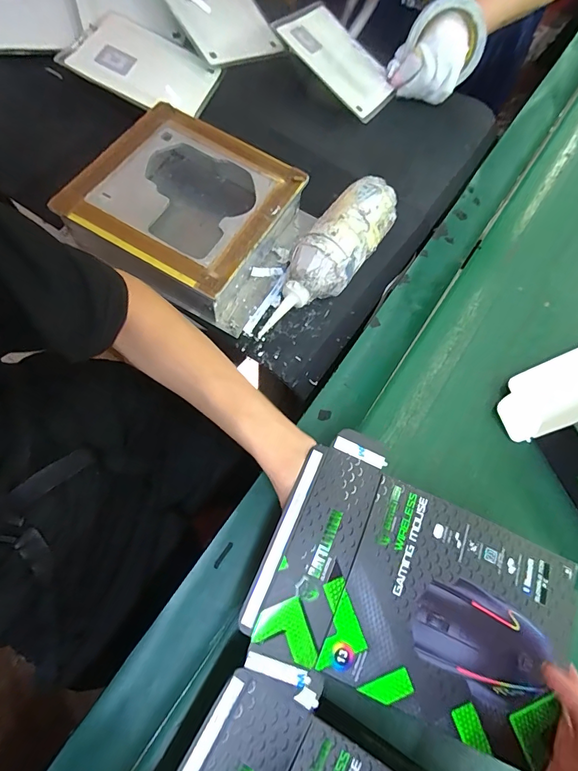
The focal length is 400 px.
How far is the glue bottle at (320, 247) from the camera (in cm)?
46.2
